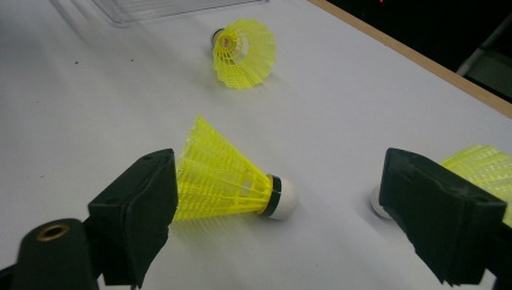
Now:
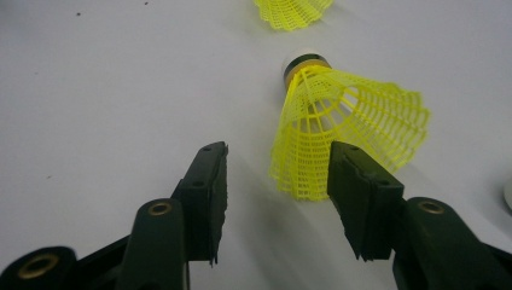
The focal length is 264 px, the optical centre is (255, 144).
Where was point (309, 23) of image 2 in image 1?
[253, 85]
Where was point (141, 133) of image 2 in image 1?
[120, 150]
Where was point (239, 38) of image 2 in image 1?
[201, 91]
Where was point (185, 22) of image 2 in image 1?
[161, 76]
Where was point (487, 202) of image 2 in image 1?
[362, 207]
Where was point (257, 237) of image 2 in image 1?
[202, 224]
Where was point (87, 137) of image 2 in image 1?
[76, 150]
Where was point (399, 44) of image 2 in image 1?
[314, 104]
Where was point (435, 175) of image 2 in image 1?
[330, 189]
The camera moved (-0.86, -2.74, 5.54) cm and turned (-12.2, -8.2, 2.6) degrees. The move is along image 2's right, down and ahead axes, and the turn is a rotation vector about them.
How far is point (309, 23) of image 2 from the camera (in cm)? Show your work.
Same point in image 1: (253, 85)
Lens distortion: small
Without the rotation = (253, 85) rotated by (12.2, 8.2, -2.6) degrees = (288, 20)
Shift in x = 288 − 309 = -21 px
Pixels from centre = 288 − 255 = 33 px
Depth = (focal length × move right − pixels from centre × move ahead) / shift = (264 × (-0.86) − 33 × 5.54) / (-21) = (-227.04 − 182.82) / (-21) = -409.86 / (-21) = 19.5 cm
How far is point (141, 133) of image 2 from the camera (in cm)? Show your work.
Same point in image 1: (120, 150)
Lens distortion: small
Without the rotation = (120, 150) rotated by (12.2, 8.2, -2.6) degrees = (162, 100)
Shift in y = 100 − 133 = -33 px
Pixels from centre = 100 − 144 = -44 px
Depth = (focal length × move down − pixels from centre × move ahead) / shift = (264 × (-2.74) − (-44) × 5.54) / (-33) = (-723.36 − (-243.76)) / (-33) = -479.6 / (-33) = 14.5 cm
